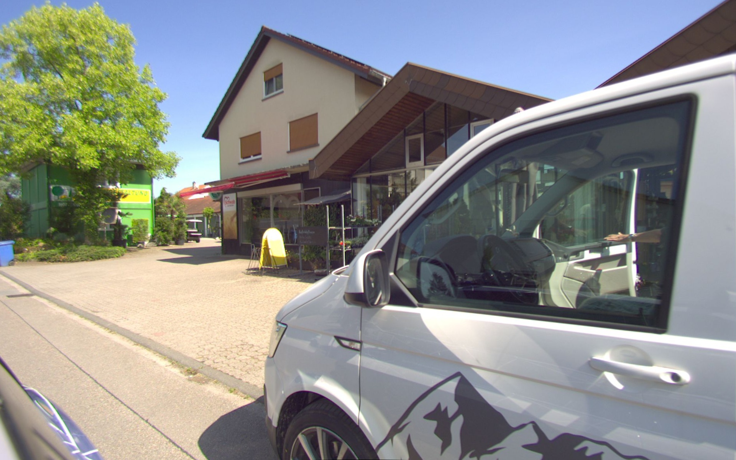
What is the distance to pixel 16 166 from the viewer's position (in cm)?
1719

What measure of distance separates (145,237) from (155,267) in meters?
11.5

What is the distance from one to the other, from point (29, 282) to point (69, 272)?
3.36 meters

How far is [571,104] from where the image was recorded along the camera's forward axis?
119 cm

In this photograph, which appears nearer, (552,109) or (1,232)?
(552,109)

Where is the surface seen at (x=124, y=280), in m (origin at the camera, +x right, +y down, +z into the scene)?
(-8.02, 1.70, 12.86)

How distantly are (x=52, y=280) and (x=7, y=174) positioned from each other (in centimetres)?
718

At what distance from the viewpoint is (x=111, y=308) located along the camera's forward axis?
8.02 meters

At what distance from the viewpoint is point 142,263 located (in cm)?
1909

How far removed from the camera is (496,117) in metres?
1.11

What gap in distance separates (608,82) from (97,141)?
20.6m

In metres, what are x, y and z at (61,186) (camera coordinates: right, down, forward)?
(-18.79, -2.53, 23.87)

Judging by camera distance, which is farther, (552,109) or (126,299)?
(126,299)

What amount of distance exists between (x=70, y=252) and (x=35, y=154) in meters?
5.24

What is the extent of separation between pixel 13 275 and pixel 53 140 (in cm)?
654

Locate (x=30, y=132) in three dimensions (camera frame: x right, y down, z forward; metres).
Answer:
(-14.80, -4.20, 17.09)

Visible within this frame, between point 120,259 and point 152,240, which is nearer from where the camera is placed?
point 120,259

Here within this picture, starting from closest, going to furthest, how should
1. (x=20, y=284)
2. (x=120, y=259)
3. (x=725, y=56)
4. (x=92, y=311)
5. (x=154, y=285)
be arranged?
(x=725, y=56) < (x=92, y=311) < (x=154, y=285) < (x=20, y=284) < (x=120, y=259)

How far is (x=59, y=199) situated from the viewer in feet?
78.1

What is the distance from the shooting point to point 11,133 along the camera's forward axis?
52.5ft

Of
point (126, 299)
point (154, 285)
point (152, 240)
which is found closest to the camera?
point (126, 299)

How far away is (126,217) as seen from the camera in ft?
83.2

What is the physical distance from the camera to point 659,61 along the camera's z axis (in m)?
1.06
